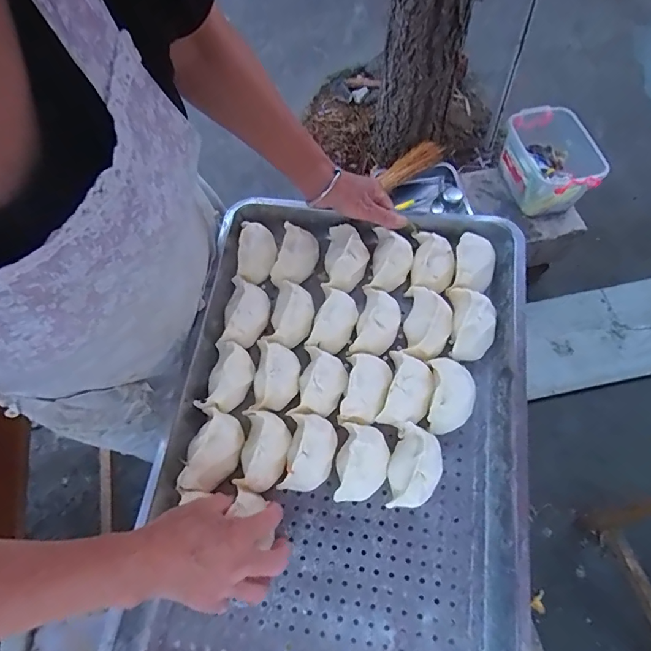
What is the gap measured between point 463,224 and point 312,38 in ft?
5.027

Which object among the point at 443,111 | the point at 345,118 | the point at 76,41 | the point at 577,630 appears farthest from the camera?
the point at 345,118

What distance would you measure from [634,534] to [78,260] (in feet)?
4.795

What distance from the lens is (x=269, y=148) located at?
51.2cm

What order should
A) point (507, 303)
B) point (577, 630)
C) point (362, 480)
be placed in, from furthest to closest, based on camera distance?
point (577, 630), point (507, 303), point (362, 480)

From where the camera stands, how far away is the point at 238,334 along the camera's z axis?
550 mm

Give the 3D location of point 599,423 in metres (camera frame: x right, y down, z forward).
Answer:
(0.801, 0.287, 1.290)

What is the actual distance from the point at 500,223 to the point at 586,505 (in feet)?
3.240

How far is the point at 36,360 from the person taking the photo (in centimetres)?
29.0

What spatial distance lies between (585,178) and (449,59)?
484 millimetres

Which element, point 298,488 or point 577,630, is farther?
point 577,630

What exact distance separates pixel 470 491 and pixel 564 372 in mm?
1027

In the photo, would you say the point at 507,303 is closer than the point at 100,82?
No

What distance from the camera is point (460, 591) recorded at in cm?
45.6

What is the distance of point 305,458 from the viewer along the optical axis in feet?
1.577

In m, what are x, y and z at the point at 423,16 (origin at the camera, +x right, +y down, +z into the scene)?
(0.234, -0.740, 1.059)

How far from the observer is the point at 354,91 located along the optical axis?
1578mm

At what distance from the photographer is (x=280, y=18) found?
178.3cm

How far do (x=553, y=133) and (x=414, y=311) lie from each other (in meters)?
1.084

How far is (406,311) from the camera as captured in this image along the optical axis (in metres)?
0.580

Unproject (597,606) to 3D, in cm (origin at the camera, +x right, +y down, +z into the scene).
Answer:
(65.0, 67.0, 105.3)

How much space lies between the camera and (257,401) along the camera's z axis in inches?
20.66

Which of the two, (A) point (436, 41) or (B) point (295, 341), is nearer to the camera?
(B) point (295, 341)
